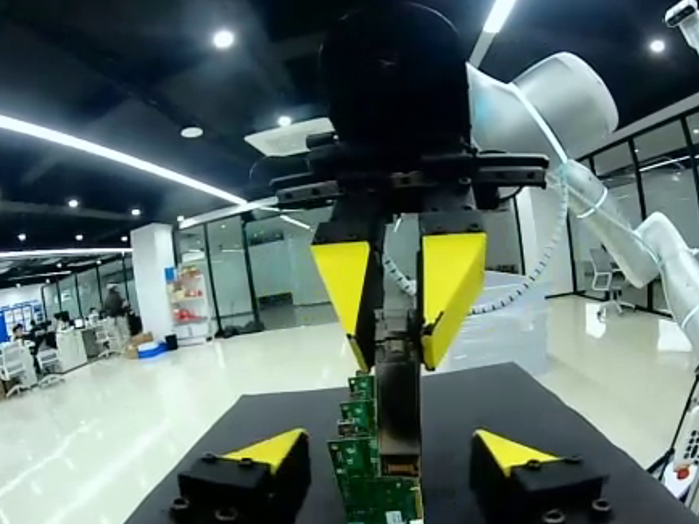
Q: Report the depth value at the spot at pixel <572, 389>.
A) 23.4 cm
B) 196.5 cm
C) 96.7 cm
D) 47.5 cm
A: B
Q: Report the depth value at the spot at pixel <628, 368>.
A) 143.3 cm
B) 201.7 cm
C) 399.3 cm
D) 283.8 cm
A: B
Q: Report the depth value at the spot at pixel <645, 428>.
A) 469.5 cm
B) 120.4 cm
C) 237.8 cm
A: B
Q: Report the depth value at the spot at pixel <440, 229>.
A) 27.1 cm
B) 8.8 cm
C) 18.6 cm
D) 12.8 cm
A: D
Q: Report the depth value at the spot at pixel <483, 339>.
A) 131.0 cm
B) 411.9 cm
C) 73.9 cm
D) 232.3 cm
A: D
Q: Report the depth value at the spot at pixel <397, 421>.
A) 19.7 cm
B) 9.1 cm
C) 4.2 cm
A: B
